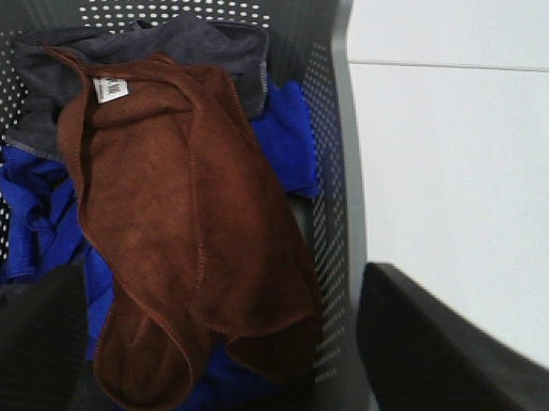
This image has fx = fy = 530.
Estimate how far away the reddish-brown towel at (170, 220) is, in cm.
37.9
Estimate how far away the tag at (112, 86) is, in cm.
41.4
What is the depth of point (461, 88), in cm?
55.5
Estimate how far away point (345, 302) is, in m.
0.302
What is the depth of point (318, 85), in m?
0.414
